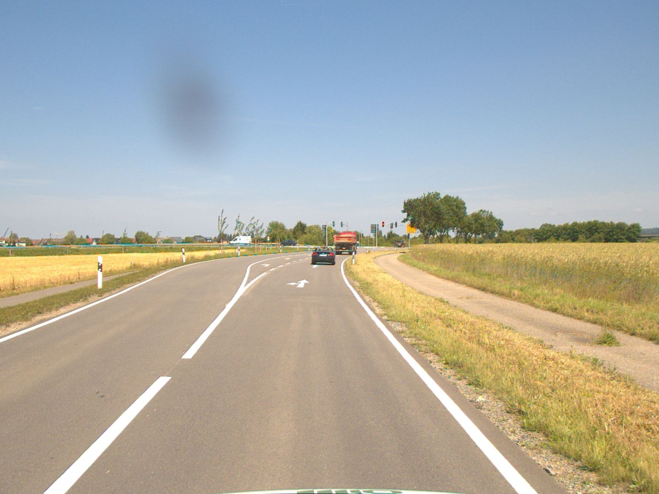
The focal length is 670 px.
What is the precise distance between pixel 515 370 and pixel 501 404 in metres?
1.48

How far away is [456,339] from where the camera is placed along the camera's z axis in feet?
34.5

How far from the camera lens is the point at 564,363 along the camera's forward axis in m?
8.75

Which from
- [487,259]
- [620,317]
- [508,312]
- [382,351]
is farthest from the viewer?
[487,259]

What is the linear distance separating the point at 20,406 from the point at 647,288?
51.2 feet

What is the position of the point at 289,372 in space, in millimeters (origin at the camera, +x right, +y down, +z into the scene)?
(-472, 1410, 7835)

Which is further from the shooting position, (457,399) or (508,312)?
(508,312)

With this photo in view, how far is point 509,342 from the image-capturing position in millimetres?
10626

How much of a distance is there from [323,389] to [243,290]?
14.6 m

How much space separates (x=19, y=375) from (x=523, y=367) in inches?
234

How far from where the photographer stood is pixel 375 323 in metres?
12.7

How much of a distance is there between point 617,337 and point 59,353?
9.34 metres

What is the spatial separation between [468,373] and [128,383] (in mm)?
3990

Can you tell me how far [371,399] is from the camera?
21.4 feet

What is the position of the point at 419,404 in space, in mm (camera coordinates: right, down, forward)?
(858, 1435, 6410)

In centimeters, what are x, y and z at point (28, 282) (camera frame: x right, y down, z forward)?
(-1615, 181, 3533)

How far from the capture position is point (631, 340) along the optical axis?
40.8 feet

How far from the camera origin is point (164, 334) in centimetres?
1091

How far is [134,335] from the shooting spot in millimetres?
10684

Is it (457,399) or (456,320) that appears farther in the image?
(456,320)

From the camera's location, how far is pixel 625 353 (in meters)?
10.9

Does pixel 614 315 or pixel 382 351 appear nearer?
pixel 382 351

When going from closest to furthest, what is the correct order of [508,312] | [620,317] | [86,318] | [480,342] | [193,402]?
[193,402] < [480,342] < [86,318] < [620,317] < [508,312]
